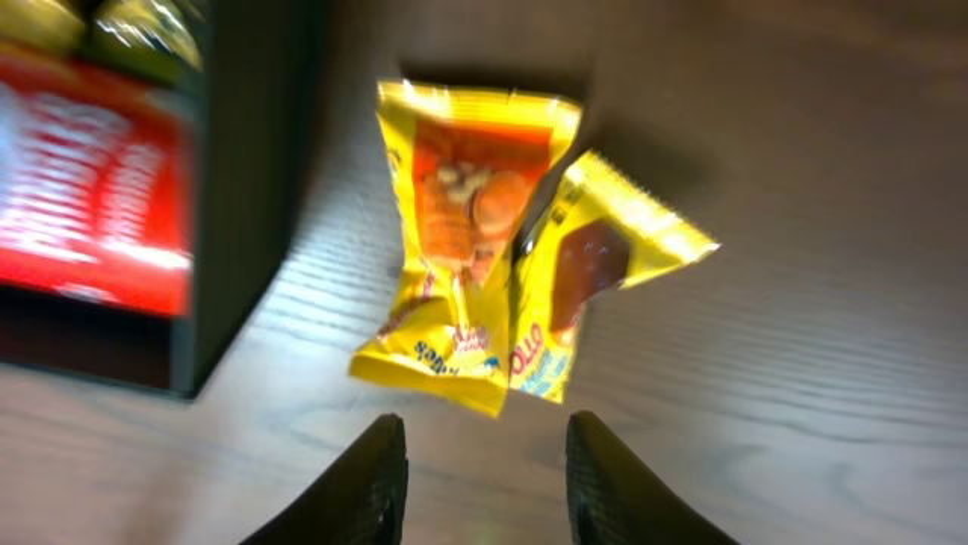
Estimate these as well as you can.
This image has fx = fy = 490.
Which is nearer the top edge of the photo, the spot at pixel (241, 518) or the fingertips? the fingertips
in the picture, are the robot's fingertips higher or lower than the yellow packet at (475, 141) lower
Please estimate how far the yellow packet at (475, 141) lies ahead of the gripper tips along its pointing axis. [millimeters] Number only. 90
